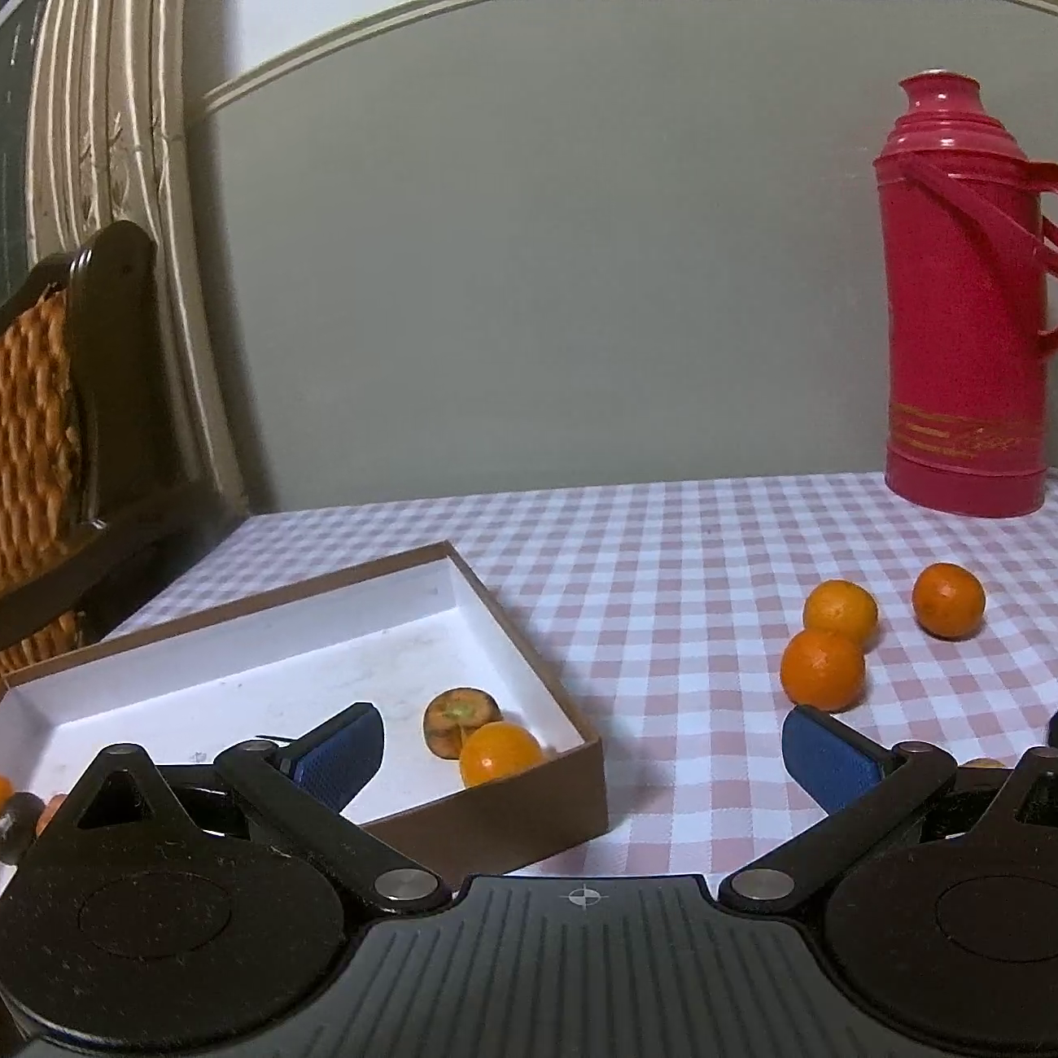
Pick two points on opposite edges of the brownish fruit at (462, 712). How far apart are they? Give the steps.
True span ~ 3.5 cm
Opposite edges: (427, 744), (487, 692)
Span in the image = sqrt((487 - 427)**2 + (744 - 692)**2) = 79 px
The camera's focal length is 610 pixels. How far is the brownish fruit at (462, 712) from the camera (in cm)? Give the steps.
Depth = focal length * true span / span in the image = 610 * 3.5 / 79 = 27.0 cm
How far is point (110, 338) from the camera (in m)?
0.489
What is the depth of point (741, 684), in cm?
28.1
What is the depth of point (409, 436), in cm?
62.8
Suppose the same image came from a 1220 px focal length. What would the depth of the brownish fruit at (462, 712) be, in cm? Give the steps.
Depth = focal length * true span / span in the image = 1220 * 3.5 / 79 = 54.1 cm
